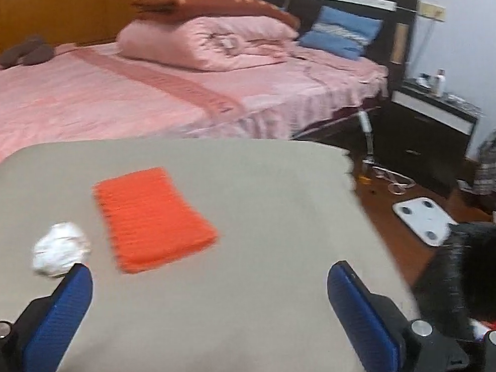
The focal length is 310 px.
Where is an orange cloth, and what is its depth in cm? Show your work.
Location: (152, 219)
Endpoints: (108, 231), (189, 205)
Size in the image = sqrt((189 - 108)^2 + (231 - 205)^2) = 85 px
Physical size: about 9.5 cm
Depth = focal length * physical size / size in the image = 310 * 9.5 / 85 = 34.6 cm
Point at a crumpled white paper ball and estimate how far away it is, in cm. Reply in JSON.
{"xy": [60, 249], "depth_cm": 25.4}
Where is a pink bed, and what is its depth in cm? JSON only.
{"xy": [170, 97], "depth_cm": 91.4}
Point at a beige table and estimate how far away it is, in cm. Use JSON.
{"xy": [210, 364], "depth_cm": 20.8}
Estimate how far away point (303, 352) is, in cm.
21.5
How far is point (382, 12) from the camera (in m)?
1.462
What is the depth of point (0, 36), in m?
2.236
